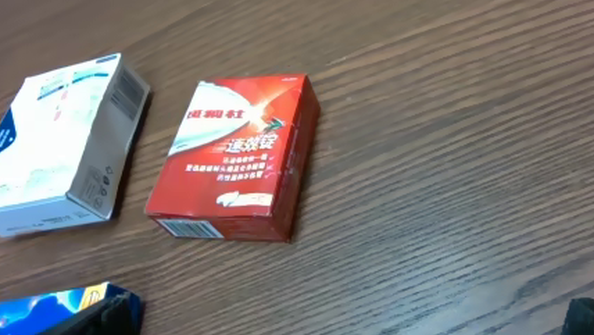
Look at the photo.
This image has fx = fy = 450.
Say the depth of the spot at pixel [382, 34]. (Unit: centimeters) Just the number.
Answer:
28.3
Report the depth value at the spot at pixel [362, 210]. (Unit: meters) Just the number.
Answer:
0.221
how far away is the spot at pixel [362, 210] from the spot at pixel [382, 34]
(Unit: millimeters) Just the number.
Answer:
125
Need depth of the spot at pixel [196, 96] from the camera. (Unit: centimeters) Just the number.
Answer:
26.6
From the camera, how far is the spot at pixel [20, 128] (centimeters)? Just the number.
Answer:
29.8
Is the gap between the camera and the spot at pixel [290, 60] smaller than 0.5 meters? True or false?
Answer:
true
